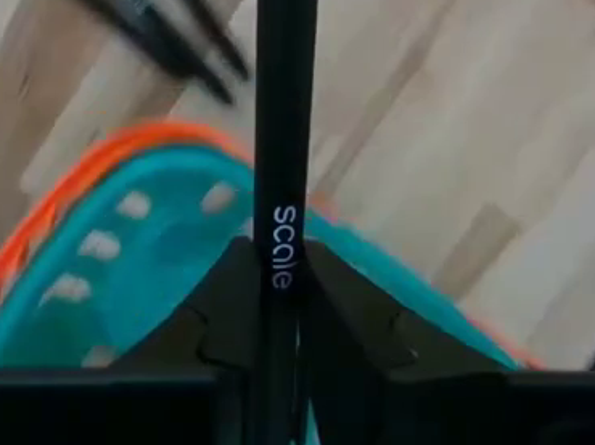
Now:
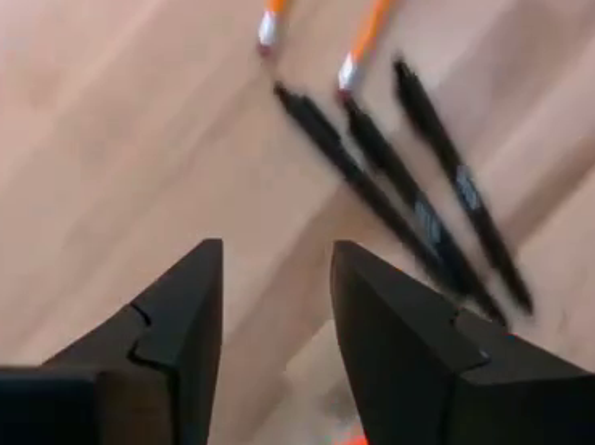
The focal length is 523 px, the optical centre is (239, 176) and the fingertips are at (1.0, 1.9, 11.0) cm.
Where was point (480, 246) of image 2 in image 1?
[193, 20]
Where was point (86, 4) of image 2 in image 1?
out of view
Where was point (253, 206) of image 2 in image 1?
out of view
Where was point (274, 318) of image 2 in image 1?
out of view
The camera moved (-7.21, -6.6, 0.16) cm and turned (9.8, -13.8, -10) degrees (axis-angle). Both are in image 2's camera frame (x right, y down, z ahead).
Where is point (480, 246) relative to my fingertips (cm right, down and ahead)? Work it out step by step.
Same point in image 1: (193, 20)
Lens distortion: small
With the camera's turn undone = (193, 20) rotated by (-9.8, 13.8, 10) degrees = (338, 118)
Parallax in x = 338 - 480 = -142 px
Pixels from centre = 338 - 239 = 99 px
Depth = (focal length × move right - pixels from centre × move ahead) / parallax = (523 × (-7.21) - 99 × 0.16) / (-142) = (-3770.83 - 15.84) / (-142) = -3786.67 / (-142) = 26.7 cm
Right of the camera = (x - centre x) × depth / focal length = (480 - 239) × 26.7 / 523 = 12.3 cm
Down from the camera = (y - centre y) × depth / focal length = (246 - 176) × 26.7 / 523 = 3.6 cm
Offset = (right, down, depth) - fingertips = (12.3, 3.6, 26.7) - (1.0, 1.9, 11.0) = (11.3, 1.7, 15.7) cm
Would the fingertips close on that exact spot? no
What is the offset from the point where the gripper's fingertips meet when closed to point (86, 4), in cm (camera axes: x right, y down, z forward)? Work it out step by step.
Same point in image 1: out of view, so can't triangulate
Estimated depth ≈ 28.4 cm
Right of the camera ≈ -8.4 cm
Down from the camera ≈ -9.5 cm
Offset = (right, down, depth) - fingertips = (-8.4, -9.5, 28.4) - (1.0, 1.9, 11.0) = (-9.4, -11.4, 17.4) cm
Would the fingertips close on that exact spot? no
